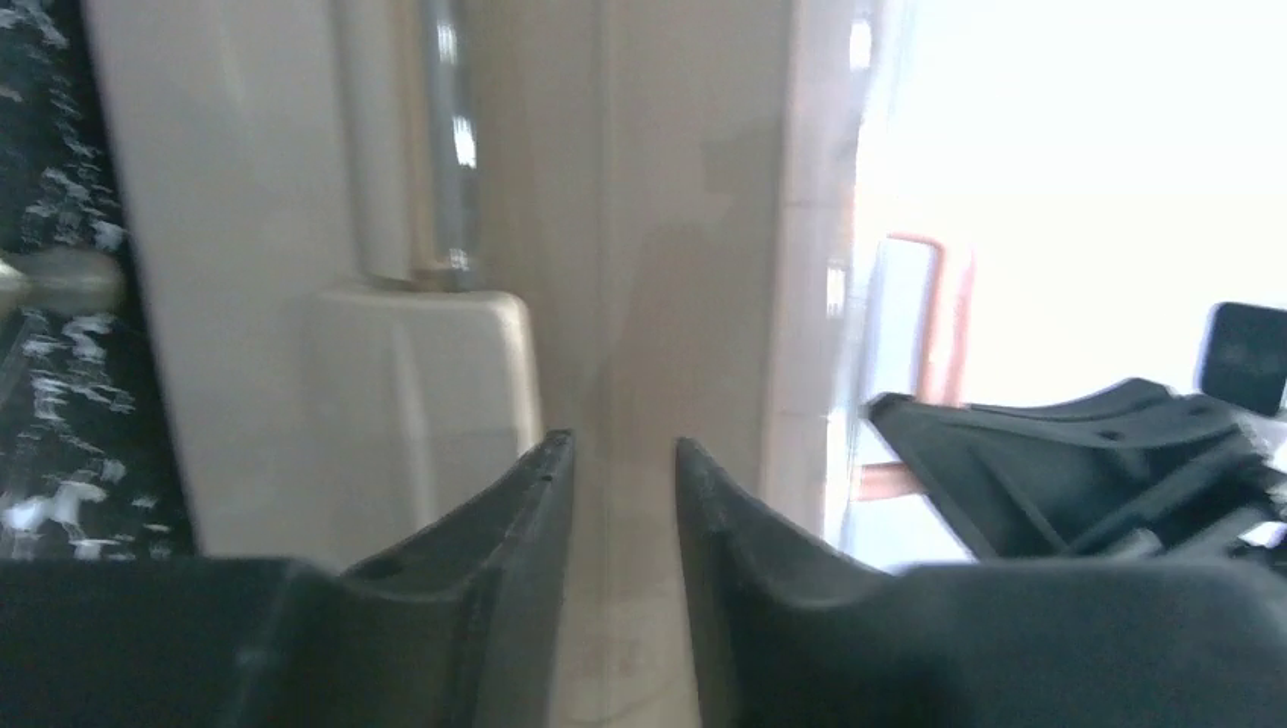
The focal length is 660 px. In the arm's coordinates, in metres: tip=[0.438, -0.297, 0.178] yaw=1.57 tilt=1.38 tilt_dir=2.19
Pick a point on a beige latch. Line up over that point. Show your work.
Beige latch: at (433, 379)
Spot straight below the gripper: (69, 396)
Error right in the image ≈ 0.017 m
Error up in the image ≈ 0.007 m
Image right, in the arm's axes = (cos(yaw), sin(yaw)) = (cos(1.57), sin(1.57)) = (0.001, 1.000)
Image up, in the arm's axes = (-sin(yaw), cos(yaw)) = (-1.000, 0.001)
Move = error right × image right + error up × image up = 0.017 × (0.001, 1.000) + 0.007 × (-1.000, 0.001) = (-0.007, 0.017) m
Goal = tip + move = (0.438, -0.297) + (-0.007, 0.017) = (0.431, -0.280) m
Length of the move = √((-0.007)² + 0.017²) = 0.018 m
Lined up before the move (within 0.02 m)? 0.018 < 0.02, so yes
